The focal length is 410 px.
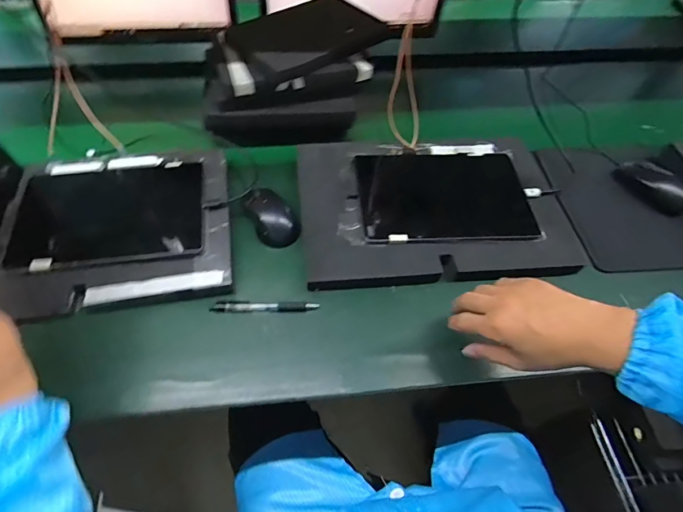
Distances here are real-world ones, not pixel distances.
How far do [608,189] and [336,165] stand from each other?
0.438m

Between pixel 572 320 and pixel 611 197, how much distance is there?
0.374 m

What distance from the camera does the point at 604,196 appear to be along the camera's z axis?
67.2 cm

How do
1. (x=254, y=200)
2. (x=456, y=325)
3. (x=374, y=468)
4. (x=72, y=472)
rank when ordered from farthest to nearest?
(x=374, y=468), (x=254, y=200), (x=456, y=325), (x=72, y=472)

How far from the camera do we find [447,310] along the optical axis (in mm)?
540

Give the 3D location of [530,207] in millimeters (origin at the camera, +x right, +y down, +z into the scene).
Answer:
(284, -73, 636)

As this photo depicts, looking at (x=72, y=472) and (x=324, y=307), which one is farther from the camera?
(x=324, y=307)

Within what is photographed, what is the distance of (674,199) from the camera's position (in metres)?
0.658

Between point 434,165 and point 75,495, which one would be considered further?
point 434,165

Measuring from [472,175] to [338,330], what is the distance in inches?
15.40

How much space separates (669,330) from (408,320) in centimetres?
26.5

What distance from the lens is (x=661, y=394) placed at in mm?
357

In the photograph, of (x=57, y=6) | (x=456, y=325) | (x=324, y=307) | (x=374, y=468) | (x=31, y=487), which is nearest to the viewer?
(x=31, y=487)

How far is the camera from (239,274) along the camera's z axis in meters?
0.563

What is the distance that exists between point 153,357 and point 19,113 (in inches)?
19.94

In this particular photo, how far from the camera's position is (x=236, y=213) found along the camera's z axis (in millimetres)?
598

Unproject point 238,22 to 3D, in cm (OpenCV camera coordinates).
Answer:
(-20.1, -45.3, 77.9)

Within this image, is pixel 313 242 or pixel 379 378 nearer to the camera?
pixel 379 378

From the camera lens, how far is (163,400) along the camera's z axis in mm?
451

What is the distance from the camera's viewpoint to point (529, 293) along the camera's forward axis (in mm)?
432

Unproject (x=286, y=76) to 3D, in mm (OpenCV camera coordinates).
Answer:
(-83, -268, 606)

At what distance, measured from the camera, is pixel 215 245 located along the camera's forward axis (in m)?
0.546

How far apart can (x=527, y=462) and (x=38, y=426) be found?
0.608 m
